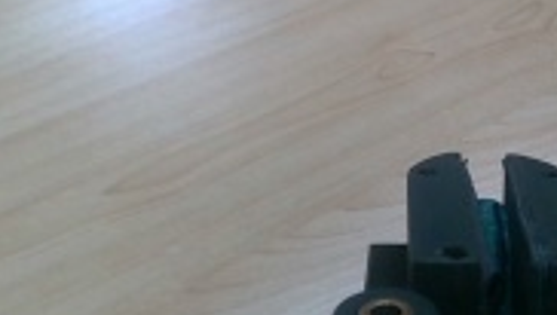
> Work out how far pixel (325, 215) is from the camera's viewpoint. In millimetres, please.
257 mm
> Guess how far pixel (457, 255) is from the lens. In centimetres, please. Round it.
8 cm
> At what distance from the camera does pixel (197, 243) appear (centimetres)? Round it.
25 cm
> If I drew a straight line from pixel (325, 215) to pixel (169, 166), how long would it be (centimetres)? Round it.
7 cm
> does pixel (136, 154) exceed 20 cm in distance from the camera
yes
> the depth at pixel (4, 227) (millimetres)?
265 mm
